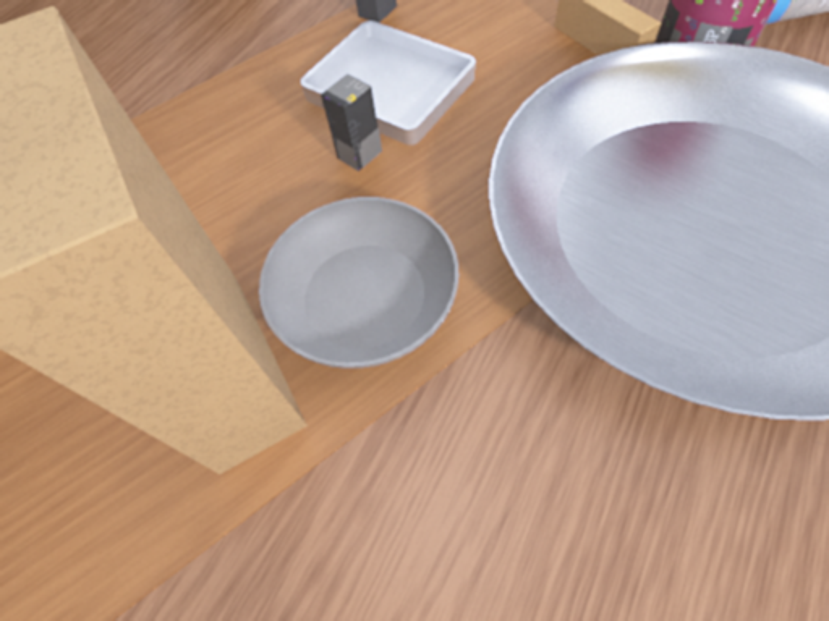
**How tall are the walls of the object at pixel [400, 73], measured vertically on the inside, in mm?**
11 mm

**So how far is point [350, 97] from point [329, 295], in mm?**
120 mm

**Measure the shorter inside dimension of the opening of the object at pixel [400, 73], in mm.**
81 mm

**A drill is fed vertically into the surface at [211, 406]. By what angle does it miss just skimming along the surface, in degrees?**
0°

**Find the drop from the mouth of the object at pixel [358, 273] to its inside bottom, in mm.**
21 mm

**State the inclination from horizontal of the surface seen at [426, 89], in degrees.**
0°

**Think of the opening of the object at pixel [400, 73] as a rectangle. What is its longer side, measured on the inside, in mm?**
97 mm

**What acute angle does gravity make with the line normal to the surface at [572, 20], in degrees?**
90°

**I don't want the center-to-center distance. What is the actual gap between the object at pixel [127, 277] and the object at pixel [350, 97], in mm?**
110 mm

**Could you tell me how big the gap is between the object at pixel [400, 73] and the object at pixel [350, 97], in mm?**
12 mm

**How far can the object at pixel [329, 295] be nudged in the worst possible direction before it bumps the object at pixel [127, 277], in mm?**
7 mm

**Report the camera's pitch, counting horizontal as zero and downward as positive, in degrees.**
60°

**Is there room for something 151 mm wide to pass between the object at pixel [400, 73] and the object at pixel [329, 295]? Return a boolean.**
false

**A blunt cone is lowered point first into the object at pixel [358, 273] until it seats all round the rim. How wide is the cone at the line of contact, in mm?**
105 mm

